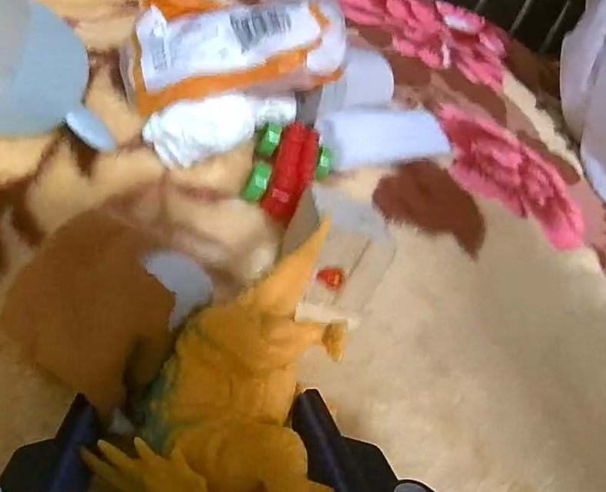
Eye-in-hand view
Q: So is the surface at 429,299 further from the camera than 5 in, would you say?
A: yes
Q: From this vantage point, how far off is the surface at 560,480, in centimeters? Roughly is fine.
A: Depth: 15 cm.
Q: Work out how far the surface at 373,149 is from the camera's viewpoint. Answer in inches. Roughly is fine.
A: 11 in, roughly.
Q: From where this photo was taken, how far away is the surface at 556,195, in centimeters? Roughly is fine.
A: 42 cm, roughly.
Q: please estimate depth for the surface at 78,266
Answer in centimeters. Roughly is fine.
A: Roughly 11 cm from the viewpoint.
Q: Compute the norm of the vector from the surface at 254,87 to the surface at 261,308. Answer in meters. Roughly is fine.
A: Straight line: 0.13 m.
